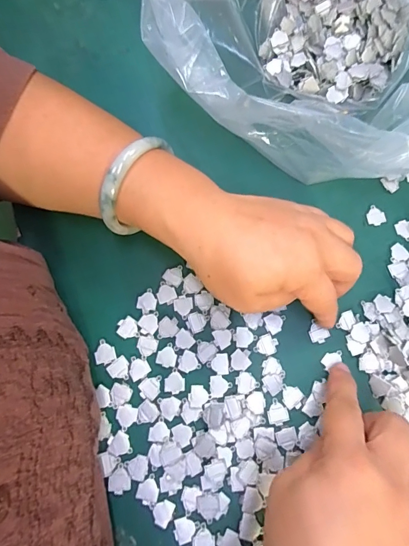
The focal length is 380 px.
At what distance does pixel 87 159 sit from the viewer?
0.756ft

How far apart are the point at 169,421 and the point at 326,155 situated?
0.214 metres

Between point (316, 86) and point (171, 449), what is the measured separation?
0.285m

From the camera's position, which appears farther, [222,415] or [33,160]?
[222,415]

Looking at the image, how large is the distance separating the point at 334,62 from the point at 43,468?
0.321m

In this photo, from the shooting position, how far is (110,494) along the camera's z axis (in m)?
0.269

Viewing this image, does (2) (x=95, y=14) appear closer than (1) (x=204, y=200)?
No

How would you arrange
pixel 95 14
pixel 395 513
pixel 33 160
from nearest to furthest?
1. pixel 395 513
2. pixel 33 160
3. pixel 95 14

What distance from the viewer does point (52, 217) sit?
0.968 feet

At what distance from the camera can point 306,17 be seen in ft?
0.921

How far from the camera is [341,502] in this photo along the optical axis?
0.629ft

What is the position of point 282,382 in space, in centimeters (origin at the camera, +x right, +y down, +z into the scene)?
(5.5, 7.3, 27.5)

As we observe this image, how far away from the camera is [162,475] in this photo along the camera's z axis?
0.883 feet

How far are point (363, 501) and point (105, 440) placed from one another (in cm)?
16.1

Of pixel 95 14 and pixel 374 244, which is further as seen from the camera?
pixel 95 14

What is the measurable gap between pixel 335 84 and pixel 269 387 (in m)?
0.235

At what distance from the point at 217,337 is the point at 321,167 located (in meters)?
0.147

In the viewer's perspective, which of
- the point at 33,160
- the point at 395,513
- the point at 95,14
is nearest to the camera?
the point at 395,513

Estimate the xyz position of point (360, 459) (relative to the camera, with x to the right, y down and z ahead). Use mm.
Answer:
(80, 92, 204)

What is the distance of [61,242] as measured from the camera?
0.297m

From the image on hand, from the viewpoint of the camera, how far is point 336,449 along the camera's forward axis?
0.691 feet

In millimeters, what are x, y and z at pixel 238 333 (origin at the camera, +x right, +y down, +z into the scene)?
(25, 40, 280)

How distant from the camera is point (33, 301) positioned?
0.216 m
